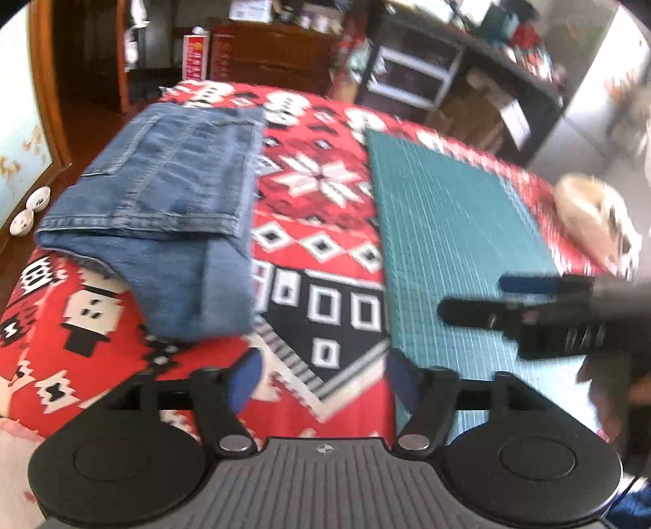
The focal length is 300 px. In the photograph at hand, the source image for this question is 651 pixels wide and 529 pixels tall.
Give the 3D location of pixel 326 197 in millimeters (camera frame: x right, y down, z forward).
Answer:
(1, -90, 307)

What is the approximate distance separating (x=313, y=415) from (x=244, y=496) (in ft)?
0.49

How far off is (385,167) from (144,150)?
29.0 centimetres

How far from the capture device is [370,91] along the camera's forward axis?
141.4 centimetres

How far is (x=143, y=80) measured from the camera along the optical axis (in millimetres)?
1212

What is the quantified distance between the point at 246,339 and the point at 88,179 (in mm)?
219

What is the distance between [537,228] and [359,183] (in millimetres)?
326

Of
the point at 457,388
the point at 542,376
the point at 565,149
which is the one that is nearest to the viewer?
the point at 457,388

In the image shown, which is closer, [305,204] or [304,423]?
[304,423]

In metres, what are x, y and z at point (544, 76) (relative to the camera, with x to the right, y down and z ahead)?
(1.061, -1.003, 0.909)

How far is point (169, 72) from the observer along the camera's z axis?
1.39m

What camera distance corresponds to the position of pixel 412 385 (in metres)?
0.10

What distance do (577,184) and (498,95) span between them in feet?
3.51

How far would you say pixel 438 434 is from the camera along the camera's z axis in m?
0.06

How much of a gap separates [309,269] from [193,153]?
0.535 feet

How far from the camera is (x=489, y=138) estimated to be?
1248 mm

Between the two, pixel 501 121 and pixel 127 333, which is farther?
pixel 501 121

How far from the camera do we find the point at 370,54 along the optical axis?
984 millimetres

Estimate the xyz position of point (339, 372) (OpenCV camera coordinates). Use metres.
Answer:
(0.010, 0.062, 0.207)

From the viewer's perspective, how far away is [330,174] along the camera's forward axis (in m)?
0.33

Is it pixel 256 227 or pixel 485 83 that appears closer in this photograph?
pixel 256 227

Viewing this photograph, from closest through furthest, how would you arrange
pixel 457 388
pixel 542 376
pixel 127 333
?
pixel 457 388
pixel 127 333
pixel 542 376

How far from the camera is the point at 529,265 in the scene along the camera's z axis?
34.3cm
